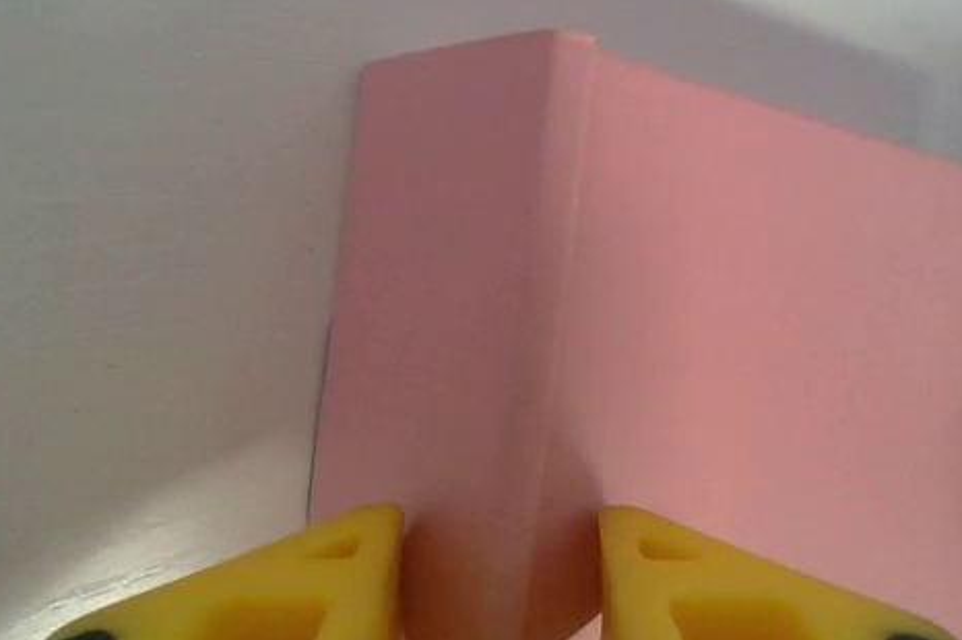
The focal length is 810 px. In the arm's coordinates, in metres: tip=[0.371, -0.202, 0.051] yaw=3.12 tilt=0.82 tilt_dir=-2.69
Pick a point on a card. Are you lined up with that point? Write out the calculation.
Card: at (814, 331)
Where the gripper would land if lowered vertically: (513, 548)
Error right in the image ≈ 0.058 m
Error up in the image ≈ 0.017 m
Image right, in the arm's axes = (cos(yaw), sin(yaw)) = (cos(3.12), sin(3.12)) = (-1.000, 0.022)
Image up, in the arm's axes = (-sin(yaw), cos(yaw)) = (-0.022, -1.000)
Move = error right · image right + error up · image up = 0.058 · (-1.000, 0.022) + 0.017 · (-0.022, -1.000) = (-0.058, -0.016) m
Goal = tip + move = (0.371, -0.202) + (-0.058, -0.016) = (0.313, -0.218) m
Length of the move = √((-0.058)² + (-0.016)²) = 0.060 m
Lined up (within 0.02 m)? 0.060 ≥ 0.02, so no
